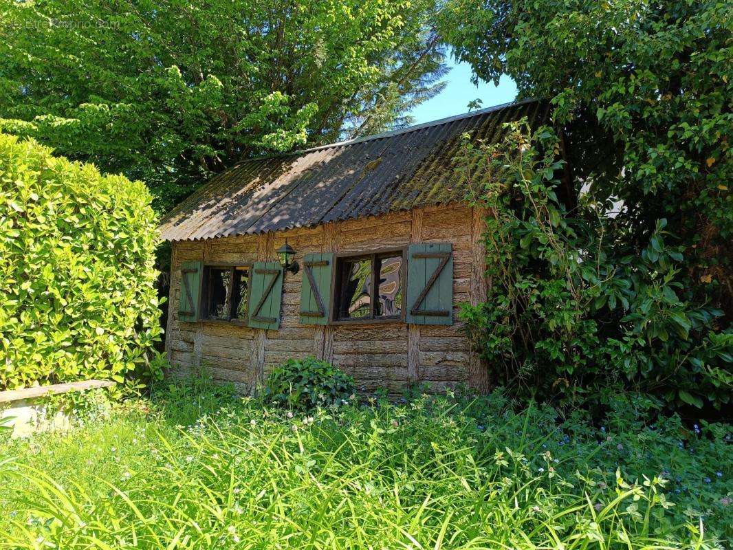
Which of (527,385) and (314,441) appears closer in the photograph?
(314,441)

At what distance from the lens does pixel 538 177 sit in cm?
528

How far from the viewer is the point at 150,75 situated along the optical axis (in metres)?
10.1

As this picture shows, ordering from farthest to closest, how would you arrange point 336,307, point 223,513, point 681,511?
point 336,307 → point 681,511 → point 223,513

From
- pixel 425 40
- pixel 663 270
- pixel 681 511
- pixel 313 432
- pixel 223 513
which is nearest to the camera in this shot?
pixel 223 513

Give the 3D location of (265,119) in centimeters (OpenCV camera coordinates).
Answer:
(-214, -327, 1038)

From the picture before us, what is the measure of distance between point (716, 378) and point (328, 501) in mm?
4446

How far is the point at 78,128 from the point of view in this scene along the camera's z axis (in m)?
9.55

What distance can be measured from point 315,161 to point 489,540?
836 centimetres

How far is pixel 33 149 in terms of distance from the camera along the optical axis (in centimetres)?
566

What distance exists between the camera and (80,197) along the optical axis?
19.8 ft

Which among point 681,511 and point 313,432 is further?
point 313,432

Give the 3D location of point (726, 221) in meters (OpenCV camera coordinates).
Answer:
(3.85, -0.57, 5.27)

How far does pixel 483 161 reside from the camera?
5590mm

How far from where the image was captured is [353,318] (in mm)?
7406

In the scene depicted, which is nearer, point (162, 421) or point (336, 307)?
point (162, 421)

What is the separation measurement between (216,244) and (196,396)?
3057mm

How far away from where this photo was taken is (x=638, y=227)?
624 centimetres

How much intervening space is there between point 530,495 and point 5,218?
5.66m

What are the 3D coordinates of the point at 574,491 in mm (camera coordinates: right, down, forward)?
(1416, 1477, 3352)

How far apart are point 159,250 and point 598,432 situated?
31.8 ft

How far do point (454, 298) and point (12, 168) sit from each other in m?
5.30

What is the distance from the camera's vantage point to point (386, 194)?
7.04 metres
